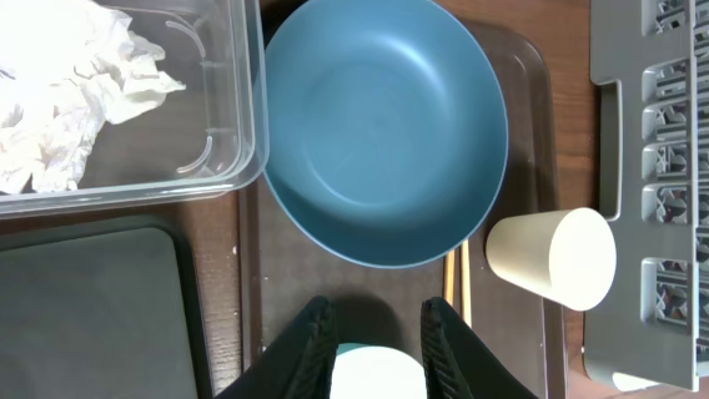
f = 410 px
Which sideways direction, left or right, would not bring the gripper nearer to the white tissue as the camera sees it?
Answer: right
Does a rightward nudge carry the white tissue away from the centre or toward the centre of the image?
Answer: toward the centre
